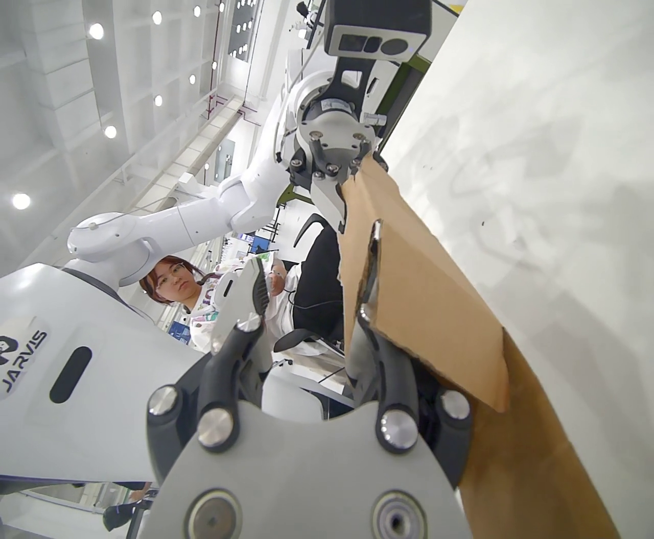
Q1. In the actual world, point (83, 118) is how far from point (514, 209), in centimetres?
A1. Approximately 525.1 cm.

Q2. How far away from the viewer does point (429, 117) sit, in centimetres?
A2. The depth is 39.2 cm.

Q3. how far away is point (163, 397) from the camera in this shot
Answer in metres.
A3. Somewhere near 0.064 m.

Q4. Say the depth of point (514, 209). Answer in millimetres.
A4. Estimated at 218 mm.

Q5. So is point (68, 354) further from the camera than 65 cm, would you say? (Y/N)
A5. N.

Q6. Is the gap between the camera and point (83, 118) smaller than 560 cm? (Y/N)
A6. Y.

